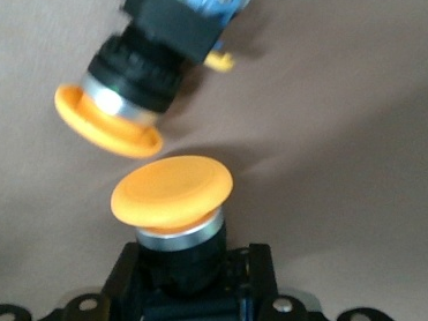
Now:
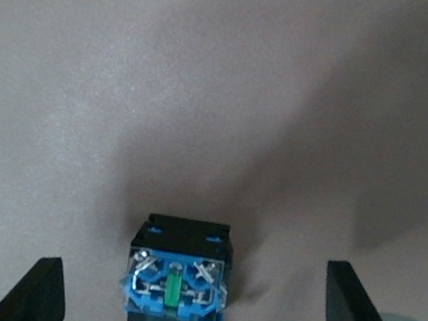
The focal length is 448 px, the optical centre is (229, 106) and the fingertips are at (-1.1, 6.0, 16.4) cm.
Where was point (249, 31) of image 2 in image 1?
out of view
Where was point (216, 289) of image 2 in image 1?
out of view
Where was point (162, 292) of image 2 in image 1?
out of view
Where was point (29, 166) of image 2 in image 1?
out of view
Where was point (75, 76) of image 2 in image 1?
out of view
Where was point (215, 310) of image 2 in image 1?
[231, 11]
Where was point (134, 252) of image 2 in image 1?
out of view
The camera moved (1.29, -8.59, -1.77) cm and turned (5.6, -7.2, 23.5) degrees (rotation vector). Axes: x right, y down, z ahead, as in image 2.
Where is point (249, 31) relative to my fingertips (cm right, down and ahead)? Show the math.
Same point in image 1: out of view, so can't triangulate
Depth by eye ~ 16.4 cm
Right of the camera = (x - centre x) * depth / focal length = (249 - 229) * 16.4 / 448 = 0.7 cm
Down from the camera = (y - centre y) * depth / focal length = (31 - 106) * 16.4 / 448 = -2.7 cm
From the fingertips = (right, down, depth) - fingertips = (0.7, -2.7, 16.4) - (-1.1, 6.0, 16.4) = (1.8, -8.7, 0.0) cm
Between the fingers? no
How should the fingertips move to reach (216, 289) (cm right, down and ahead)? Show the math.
Same point in image 1: out of view, so can't triangulate
Depth by eye ~ 15.1 cm
Right of the camera = (x - centre x) * depth / focal length = (216 - 229) * 15.1 / 448 = -0.4 cm
Down from the camera = (y - centre y) * depth / focal length = (289 - 106) * 15.1 / 448 = 6.2 cm
From the fingertips = (right, down, depth) - fingertips = (-0.4, 6.2, 15.1) - (-1.1, 6.0, 16.4) = (0.7, 0.2, -1.3) cm
Between the fingers? yes
